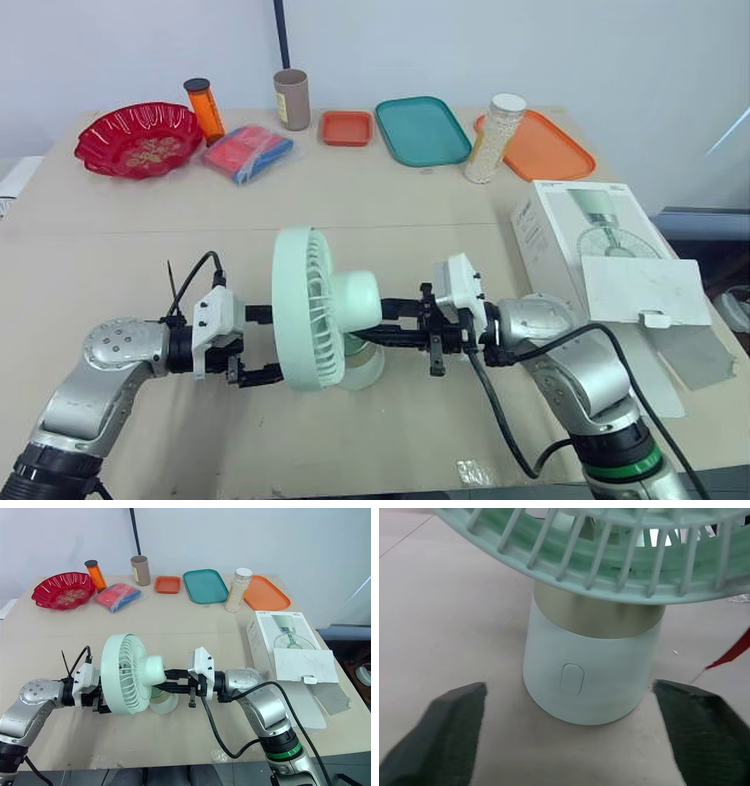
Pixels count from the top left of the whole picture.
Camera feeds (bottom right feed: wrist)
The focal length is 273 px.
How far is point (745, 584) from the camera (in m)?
0.073
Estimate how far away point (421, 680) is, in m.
0.173
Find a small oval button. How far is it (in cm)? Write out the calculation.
Position in the image: (572, 679)
Edges: (561, 678), (582, 681)
Apparent size = √((582 − 561)² + (681 − 678)²) = 21 px
Real size ≈ 1.1 cm
Depth = focal length × real size ÷ apparent size = 273 × 1.1 ÷ 21 = 14.3 cm
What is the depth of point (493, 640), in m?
0.200
